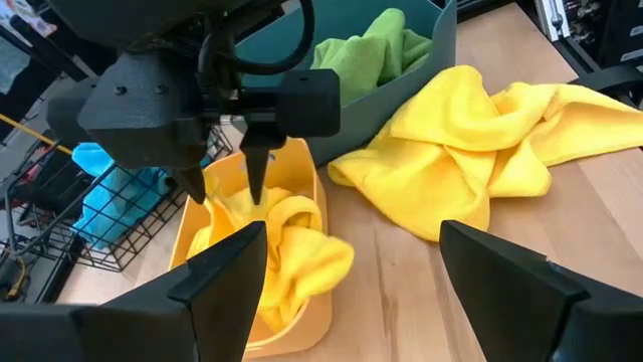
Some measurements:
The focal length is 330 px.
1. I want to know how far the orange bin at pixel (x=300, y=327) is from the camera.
The orange bin at pixel (x=300, y=327) sits about 25.7cm away.
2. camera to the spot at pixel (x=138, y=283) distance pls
It's 43.3cm away.
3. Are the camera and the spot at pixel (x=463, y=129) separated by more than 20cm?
Yep.
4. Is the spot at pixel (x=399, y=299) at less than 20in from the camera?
Yep.
